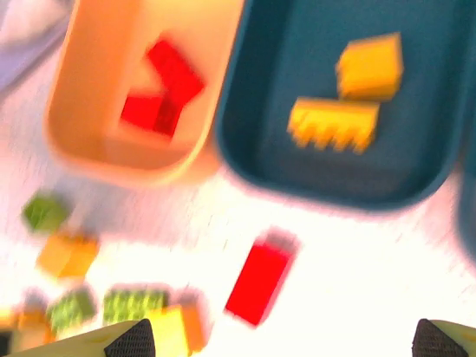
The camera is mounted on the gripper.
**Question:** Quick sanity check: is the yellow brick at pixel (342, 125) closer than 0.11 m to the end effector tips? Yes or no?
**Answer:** no

